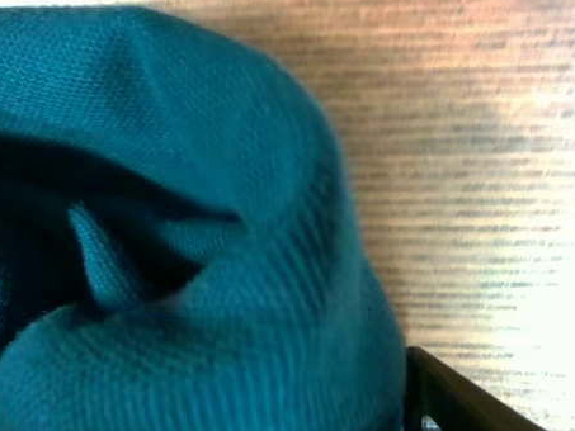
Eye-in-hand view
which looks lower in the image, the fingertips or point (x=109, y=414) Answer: point (x=109, y=414)
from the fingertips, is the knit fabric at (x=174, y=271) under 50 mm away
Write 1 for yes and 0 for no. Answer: 1
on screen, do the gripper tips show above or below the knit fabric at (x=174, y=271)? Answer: below
